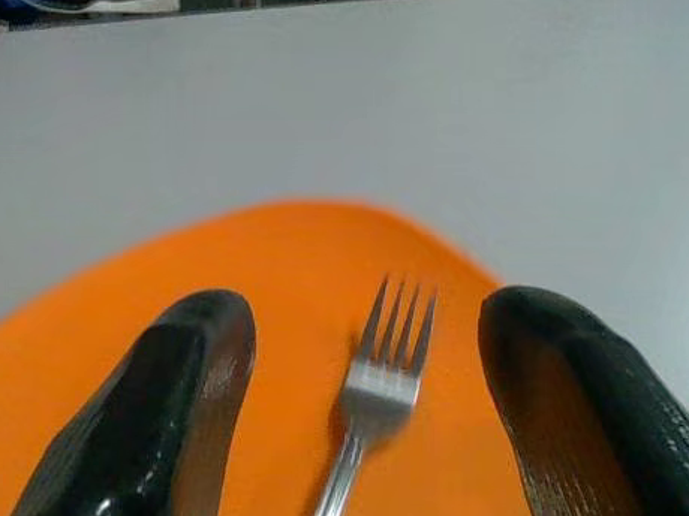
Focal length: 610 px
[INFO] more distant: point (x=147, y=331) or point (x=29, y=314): Point (x=29, y=314)
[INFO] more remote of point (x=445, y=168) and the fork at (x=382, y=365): Point (x=445, y=168)
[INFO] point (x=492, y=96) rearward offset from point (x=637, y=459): 34.6 cm
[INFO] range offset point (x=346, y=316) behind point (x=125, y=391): 15.7 cm
